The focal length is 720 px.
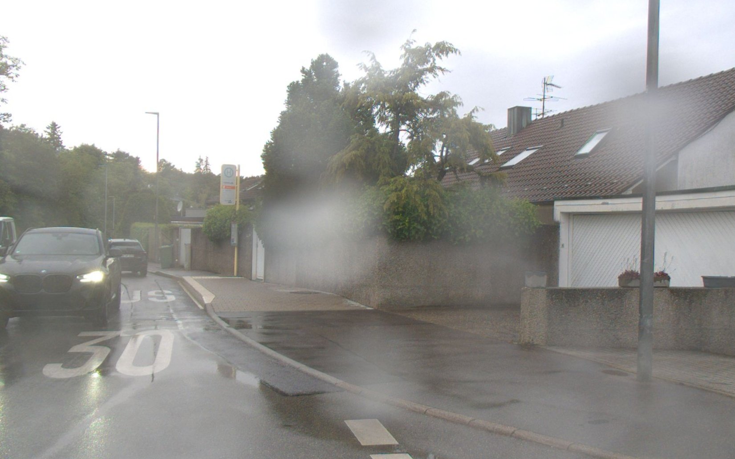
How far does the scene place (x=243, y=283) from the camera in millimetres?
20629

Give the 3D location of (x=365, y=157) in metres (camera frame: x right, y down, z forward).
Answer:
(-0.04, -1.52, 15.94)

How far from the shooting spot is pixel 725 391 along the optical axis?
7088 mm

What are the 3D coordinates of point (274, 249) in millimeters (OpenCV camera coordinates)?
(-2774, 573, 21332)

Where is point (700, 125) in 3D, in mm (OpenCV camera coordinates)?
(8342, -2490, 17875)

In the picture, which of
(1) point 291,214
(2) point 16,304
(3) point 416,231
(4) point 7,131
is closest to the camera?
(2) point 16,304

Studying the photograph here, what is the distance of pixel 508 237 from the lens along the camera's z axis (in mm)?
15860

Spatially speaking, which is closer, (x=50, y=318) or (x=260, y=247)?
(x=50, y=318)

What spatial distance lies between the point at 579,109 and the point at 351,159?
52.2 feet

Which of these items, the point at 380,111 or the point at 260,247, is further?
the point at 260,247

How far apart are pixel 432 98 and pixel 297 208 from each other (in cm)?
442

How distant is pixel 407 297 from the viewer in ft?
50.4

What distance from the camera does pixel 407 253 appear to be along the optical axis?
15.4 meters

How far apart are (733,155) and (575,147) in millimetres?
5643

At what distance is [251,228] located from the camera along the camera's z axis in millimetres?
23895

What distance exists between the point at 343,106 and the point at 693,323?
9047 mm

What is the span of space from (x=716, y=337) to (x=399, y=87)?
321 inches

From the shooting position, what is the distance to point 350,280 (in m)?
16.5

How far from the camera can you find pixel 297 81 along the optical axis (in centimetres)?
1915

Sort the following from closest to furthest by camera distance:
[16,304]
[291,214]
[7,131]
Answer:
[16,304] < [291,214] < [7,131]

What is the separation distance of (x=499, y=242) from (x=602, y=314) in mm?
5317

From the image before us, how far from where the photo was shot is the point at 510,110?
31413 mm

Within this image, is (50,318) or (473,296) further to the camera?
(473,296)
